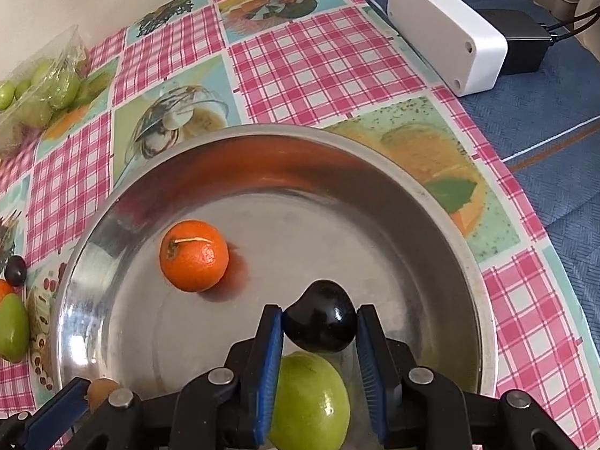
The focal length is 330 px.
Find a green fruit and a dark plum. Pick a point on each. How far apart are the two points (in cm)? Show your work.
Green fruit: pixel (311, 414), depth ≈ 11.0 cm
Dark plum: pixel (321, 317), depth ≈ 10.9 cm
Difference in the image plane ≈ 4.0 cm
Depth difference = 11.0 − 10.9 = 0.1 cm
Distance = √(difference in the image plane² + depth difference²) = √(4.0² + 0.1²) = 4.0 cm
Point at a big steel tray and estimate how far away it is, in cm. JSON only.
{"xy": [455, 237], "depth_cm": 12.7}
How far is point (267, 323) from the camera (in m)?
0.103
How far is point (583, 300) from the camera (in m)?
0.132
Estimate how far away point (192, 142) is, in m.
0.170
